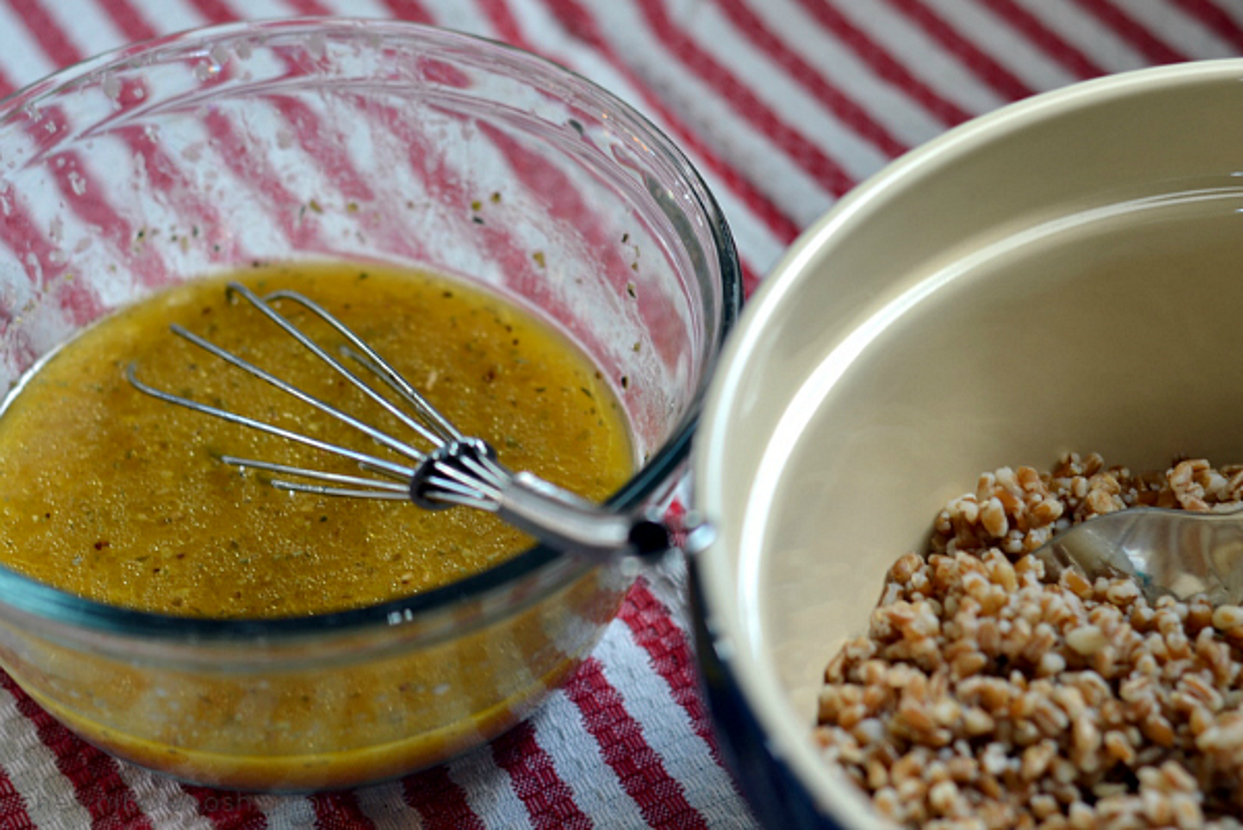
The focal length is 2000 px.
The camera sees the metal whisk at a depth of 46 centimeters.
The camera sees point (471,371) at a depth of 57 centimeters.
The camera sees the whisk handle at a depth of 41 centimeters.
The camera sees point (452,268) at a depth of 63 centimeters.
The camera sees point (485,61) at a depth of 58 centimeters.
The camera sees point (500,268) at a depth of 62 centimeters.
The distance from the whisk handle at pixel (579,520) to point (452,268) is 24 centimeters.
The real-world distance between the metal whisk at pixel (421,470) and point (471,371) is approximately 11 centimeters.
